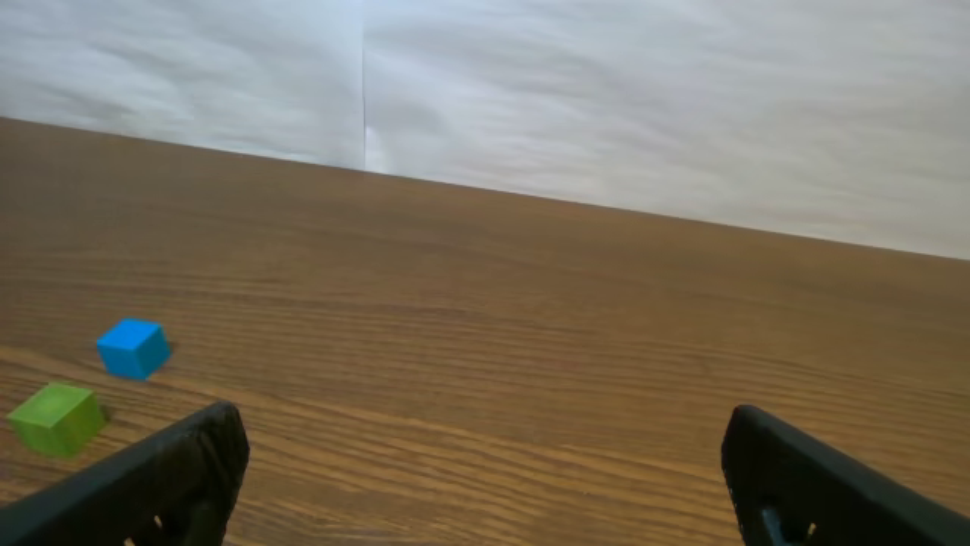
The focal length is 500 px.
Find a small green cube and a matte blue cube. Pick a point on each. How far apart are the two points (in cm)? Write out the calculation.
Small green cube: at (58, 419), depth ≈ 25.8 cm
Matte blue cube: at (132, 346), depth ≈ 31.1 cm
Difference in the image plane ≈ 3.1 cm
Depth difference = 31.1 − 25.8 = 5.3 cm
Total distance = √(difference in the image plane² + depth difference²) = √(3.1² + 5.3²) = 6.1 cm
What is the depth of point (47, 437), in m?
0.259
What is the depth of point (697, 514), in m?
0.278
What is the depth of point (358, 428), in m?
0.306
